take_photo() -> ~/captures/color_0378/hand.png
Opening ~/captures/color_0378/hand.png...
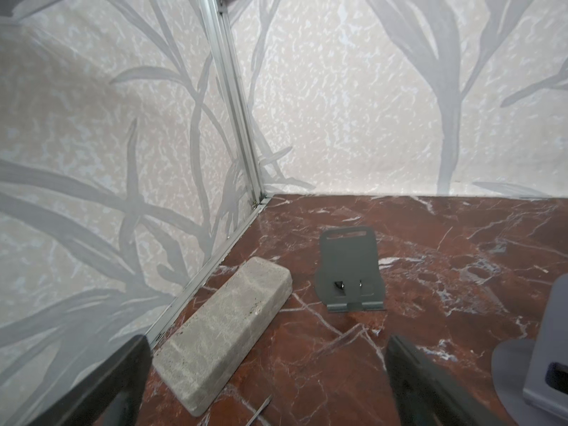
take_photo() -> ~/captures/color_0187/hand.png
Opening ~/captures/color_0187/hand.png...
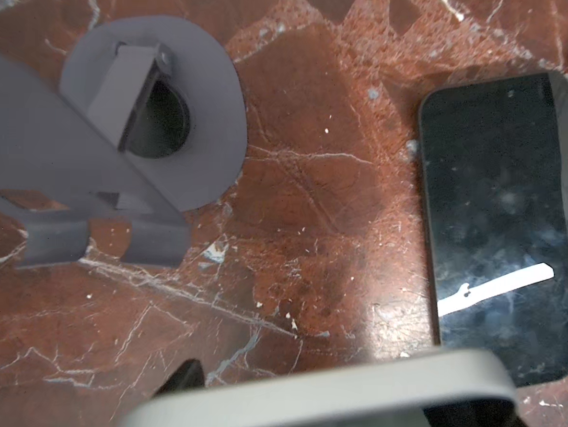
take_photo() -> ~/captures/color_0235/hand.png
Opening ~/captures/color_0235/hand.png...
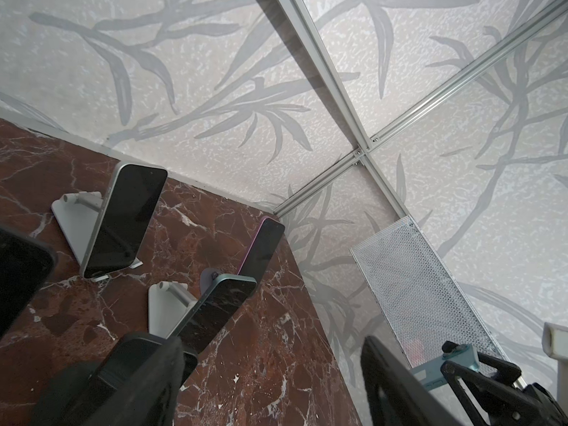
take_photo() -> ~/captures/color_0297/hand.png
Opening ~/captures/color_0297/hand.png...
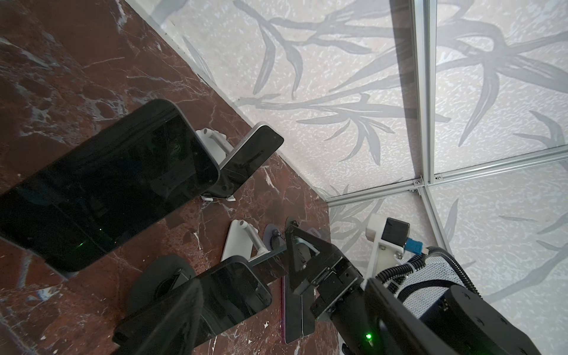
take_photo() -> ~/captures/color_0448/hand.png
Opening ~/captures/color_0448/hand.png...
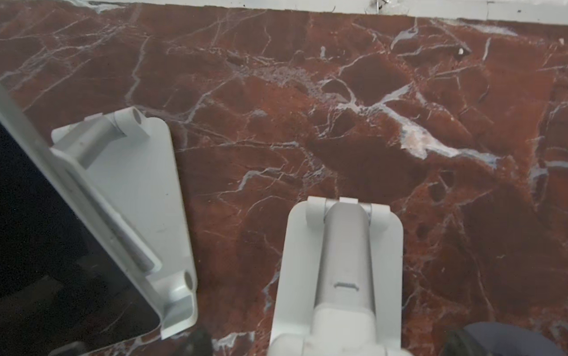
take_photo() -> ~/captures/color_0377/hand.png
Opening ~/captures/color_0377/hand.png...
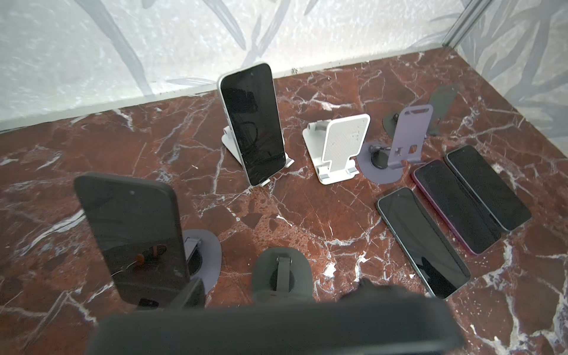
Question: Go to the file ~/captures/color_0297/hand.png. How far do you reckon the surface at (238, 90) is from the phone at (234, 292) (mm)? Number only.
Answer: 412

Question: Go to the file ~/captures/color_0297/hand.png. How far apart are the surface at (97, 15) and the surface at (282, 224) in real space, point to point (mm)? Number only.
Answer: 479

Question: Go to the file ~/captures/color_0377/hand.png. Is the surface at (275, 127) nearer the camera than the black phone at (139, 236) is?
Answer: No.

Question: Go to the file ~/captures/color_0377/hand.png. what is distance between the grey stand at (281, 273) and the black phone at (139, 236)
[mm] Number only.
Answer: 165

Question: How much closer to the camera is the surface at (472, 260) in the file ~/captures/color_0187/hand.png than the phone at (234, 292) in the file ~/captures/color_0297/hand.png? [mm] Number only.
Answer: 47

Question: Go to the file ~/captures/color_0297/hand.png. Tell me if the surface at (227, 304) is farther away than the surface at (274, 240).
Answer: No.

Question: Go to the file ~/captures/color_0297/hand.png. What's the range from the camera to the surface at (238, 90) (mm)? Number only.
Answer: 475

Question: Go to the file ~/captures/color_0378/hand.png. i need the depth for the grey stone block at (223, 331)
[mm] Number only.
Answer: 239

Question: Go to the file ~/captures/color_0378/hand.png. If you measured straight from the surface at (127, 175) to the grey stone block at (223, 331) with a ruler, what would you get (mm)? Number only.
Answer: 244

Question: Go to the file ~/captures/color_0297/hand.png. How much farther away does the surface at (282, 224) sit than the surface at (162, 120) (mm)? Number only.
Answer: 386

